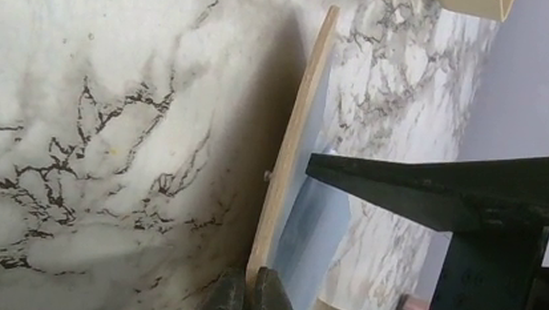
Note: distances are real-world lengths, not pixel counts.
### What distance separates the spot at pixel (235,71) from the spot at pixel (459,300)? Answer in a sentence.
I'd say 13.2 cm.

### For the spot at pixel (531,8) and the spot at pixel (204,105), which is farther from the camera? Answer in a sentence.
I'd go with the spot at pixel (531,8).

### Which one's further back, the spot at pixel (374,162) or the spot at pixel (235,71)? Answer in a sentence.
The spot at pixel (374,162) is further away.

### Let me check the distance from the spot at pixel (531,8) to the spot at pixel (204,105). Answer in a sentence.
I'd say 75.9 cm.

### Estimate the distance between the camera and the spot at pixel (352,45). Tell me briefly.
Estimated at 25.1 cm.

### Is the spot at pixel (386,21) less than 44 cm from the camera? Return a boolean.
True

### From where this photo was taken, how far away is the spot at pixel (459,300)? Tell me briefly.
22.5 cm or so.

